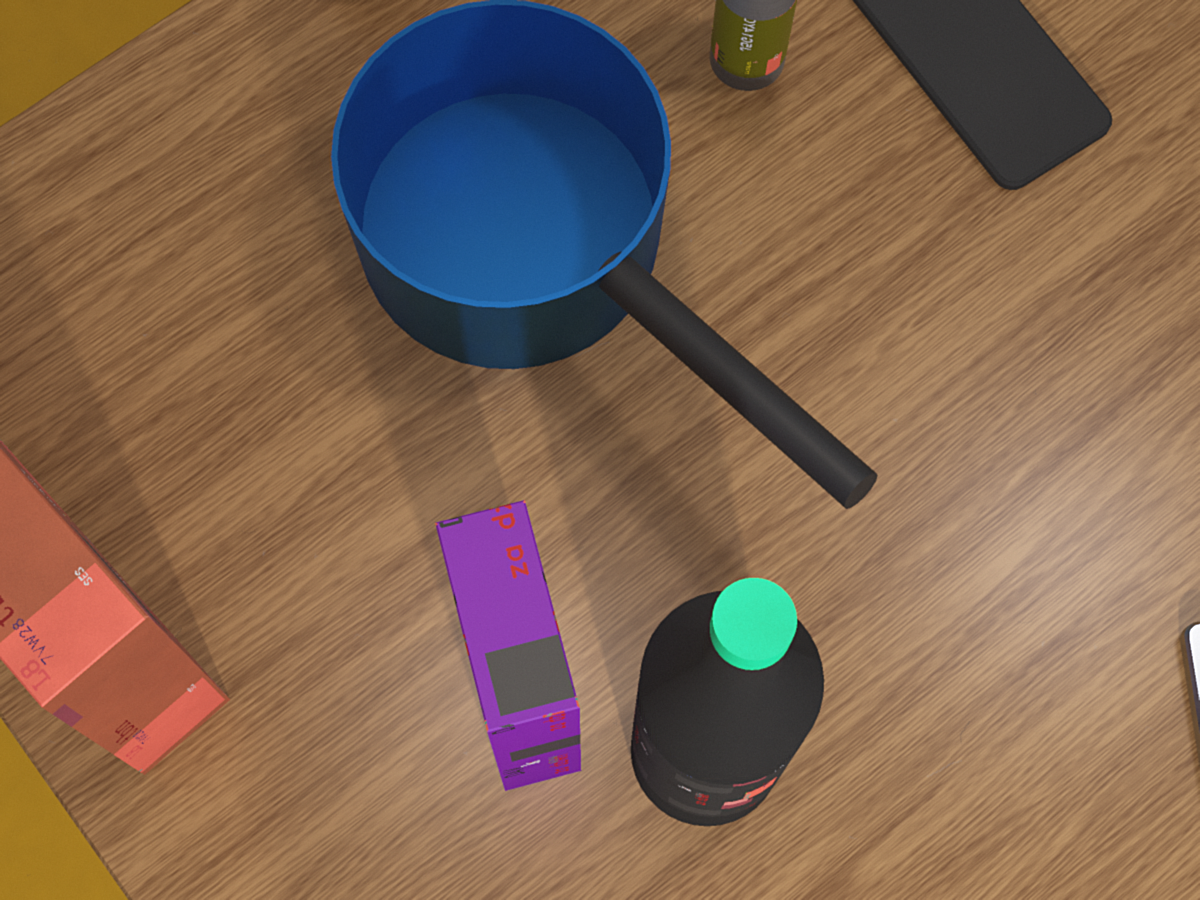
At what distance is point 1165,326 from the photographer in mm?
1049

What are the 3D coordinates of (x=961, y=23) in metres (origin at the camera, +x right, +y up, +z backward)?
(0.203, 0.240, -1.094)

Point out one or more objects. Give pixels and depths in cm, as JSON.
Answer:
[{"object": "bottle", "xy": [724, 702], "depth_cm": 75.3}]

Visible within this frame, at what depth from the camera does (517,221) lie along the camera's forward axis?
106.1 centimetres

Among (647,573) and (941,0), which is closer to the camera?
(647,573)

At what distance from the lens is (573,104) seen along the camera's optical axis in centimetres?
107.9

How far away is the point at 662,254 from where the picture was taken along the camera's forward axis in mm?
1060

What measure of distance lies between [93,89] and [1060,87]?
1.769 feet

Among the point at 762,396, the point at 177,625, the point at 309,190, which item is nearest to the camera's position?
the point at 762,396

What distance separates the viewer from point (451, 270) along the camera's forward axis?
105.2 centimetres

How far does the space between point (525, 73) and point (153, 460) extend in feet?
0.949

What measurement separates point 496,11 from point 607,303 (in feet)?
0.530

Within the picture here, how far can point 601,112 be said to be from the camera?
1.067 meters

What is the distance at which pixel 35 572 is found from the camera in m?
0.806

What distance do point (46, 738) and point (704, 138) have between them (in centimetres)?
47.4

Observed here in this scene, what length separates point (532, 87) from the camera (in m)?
1.076

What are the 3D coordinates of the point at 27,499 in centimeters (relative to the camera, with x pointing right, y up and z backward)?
(-24.0, -2.1, -81.5)

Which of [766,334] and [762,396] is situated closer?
[762,396]
